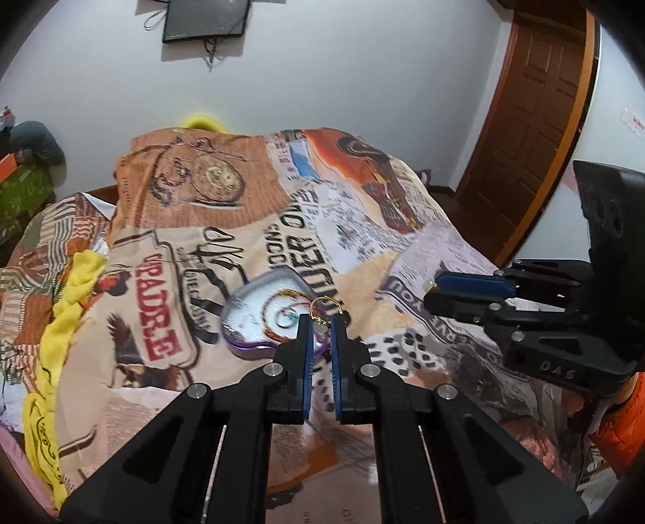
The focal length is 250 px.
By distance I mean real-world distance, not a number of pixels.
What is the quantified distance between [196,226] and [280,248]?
19.9cm

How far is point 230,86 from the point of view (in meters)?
0.966

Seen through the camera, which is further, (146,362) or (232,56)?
(232,56)

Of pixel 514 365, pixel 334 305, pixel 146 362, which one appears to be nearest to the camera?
pixel 514 365

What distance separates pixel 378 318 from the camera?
0.231 metres

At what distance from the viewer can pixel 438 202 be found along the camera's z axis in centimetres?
193.6

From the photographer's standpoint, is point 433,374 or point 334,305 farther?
point 334,305

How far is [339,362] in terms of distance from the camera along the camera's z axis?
0.283ft

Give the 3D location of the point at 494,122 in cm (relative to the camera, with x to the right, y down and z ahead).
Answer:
(139.2, -112.1, 142.6)

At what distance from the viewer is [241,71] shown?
36.39 inches

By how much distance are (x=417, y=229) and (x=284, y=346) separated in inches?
15.75

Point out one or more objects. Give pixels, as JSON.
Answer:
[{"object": "smooth varnished wooden door", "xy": [536, 120]}]

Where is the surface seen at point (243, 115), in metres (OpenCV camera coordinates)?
(-0.426, -0.770, 1.107)

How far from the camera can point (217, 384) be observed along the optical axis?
0.193m

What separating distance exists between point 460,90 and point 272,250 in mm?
1987

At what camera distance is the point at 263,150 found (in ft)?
2.125

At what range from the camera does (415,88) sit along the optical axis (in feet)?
4.182

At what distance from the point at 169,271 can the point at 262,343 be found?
152mm
